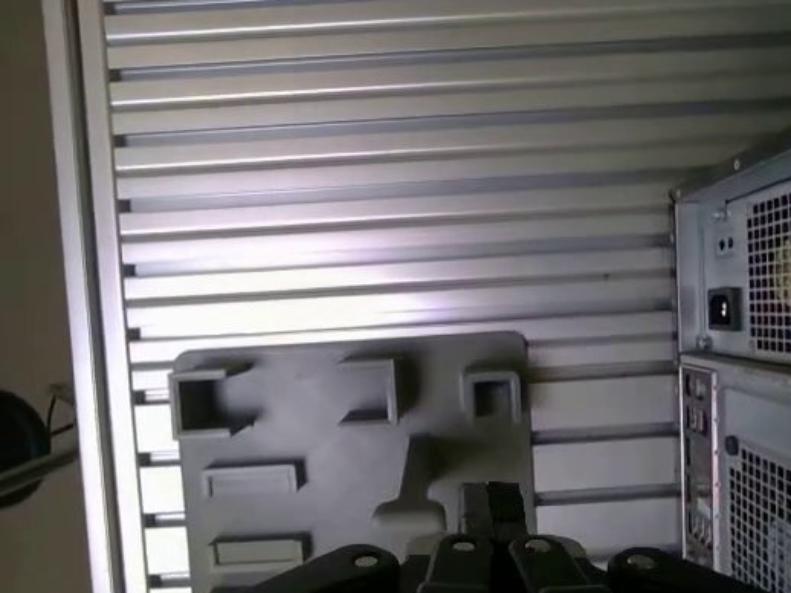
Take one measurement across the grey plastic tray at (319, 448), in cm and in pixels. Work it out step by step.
Actual span ~ 21.6 cm
Opposite edges: (183, 477), (531, 456)
Apparent span = sqrt((531 - 183)**2 + (477 - 456)**2) = 349 px
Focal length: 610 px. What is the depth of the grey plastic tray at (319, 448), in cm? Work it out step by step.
Distance = focal length * actual span / apparent span = 610 * 21.6 / 349 = 37.8 cm
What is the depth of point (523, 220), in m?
0.369
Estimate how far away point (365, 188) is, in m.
0.369
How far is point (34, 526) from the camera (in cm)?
116.6
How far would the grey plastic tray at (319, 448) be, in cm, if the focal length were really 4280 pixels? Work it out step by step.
Distance = focal length * actual span / apparent span = 4280 * 21.6 / 349 = 264.9 cm
